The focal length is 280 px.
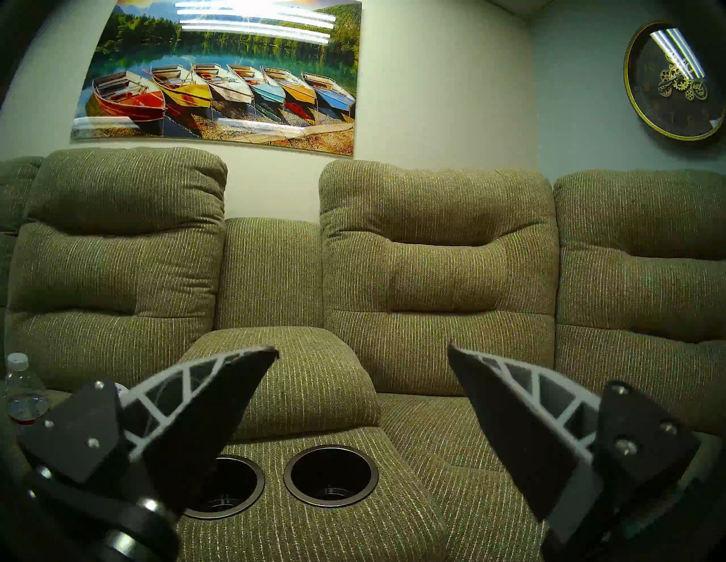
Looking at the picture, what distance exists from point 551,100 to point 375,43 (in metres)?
1.045

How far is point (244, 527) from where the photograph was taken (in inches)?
8.20

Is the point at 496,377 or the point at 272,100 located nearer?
the point at 496,377

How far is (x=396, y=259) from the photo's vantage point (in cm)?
74.8

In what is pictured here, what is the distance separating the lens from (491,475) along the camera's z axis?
35.1 centimetres

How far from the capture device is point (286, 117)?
107.3 centimetres

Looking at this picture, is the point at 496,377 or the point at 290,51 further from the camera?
the point at 290,51

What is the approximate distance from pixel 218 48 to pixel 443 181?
1.059m

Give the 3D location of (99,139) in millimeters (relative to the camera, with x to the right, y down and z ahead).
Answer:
(-1003, -525, 847)

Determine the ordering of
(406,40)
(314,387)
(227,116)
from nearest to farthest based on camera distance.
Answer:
(314,387)
(227,116)
(406,40)

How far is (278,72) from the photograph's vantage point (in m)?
1.039

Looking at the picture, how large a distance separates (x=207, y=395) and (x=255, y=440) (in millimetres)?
348

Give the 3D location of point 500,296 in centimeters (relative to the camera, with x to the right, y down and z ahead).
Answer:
(36.5, 5.3, 69.1)

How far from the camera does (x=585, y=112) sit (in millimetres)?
1155

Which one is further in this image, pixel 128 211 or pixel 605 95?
pixel 605 95

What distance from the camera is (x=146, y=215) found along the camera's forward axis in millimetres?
609

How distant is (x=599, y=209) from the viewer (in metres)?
0.648

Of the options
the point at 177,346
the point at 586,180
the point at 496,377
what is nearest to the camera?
the point at 496,377

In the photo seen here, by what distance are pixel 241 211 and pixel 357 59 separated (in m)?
0.850

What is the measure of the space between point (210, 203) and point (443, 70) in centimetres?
130.3

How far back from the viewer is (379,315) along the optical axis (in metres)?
0.732

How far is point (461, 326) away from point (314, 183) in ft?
2.659

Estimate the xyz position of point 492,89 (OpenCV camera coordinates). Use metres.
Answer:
(0.733, -1.023, 1.362)
